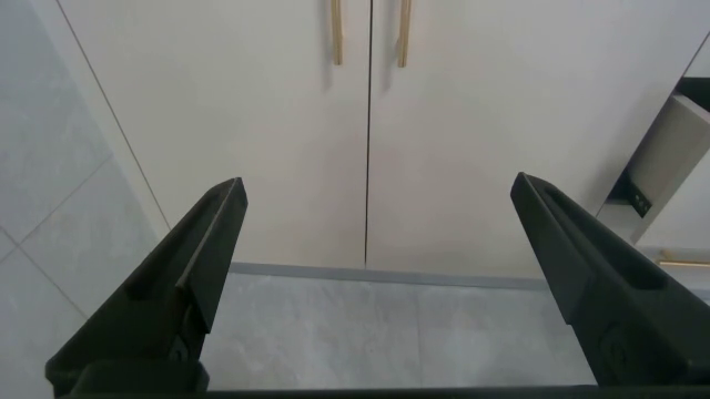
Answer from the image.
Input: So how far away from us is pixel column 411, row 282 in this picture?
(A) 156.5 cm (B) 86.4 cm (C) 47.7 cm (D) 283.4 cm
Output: B
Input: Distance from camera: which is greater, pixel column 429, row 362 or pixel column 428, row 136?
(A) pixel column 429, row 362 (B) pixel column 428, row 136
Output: A
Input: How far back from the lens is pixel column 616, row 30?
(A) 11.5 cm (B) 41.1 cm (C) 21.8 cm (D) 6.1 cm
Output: B
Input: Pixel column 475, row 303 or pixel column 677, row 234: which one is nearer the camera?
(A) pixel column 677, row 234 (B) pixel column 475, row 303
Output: A
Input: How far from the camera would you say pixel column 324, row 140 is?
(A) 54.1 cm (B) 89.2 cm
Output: A
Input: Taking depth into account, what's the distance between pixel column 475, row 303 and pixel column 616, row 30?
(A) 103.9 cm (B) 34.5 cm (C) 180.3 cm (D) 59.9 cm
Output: D
